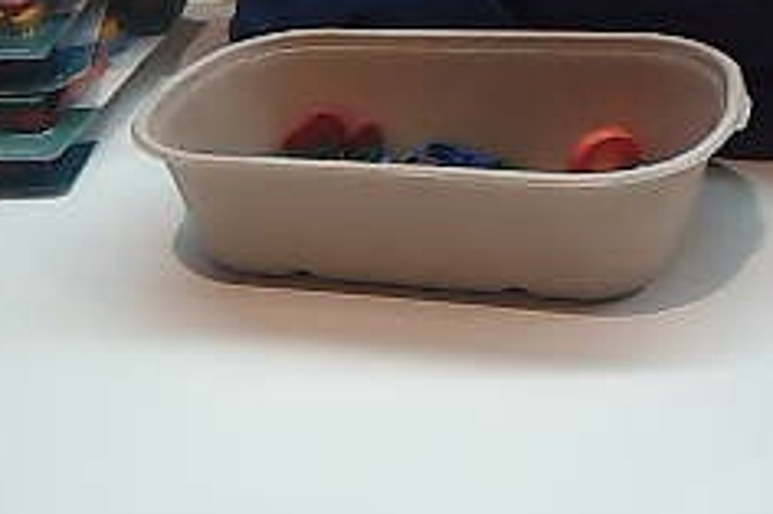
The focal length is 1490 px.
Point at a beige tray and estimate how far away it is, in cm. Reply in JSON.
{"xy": [548, 230], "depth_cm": 42.7}
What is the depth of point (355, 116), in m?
0.538
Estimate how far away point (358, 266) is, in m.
0.464
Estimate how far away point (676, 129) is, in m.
0.484
